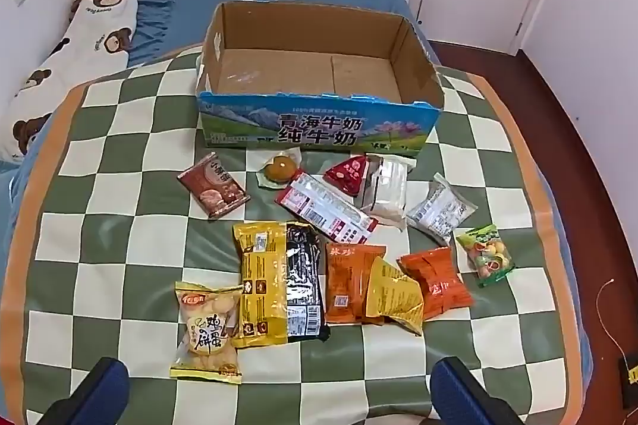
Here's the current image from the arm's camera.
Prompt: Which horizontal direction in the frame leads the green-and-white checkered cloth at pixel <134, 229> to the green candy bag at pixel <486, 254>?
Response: Right.

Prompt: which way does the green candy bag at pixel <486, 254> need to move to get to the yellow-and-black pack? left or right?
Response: Left.

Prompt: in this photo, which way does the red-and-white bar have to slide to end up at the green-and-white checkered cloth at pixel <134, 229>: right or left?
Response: Left.

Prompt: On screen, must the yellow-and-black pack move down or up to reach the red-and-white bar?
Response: Up.

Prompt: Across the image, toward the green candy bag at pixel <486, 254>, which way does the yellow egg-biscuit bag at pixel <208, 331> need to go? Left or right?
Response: Right.

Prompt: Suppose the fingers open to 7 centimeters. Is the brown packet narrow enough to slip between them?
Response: Yep.

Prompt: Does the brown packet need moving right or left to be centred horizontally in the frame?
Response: Right.

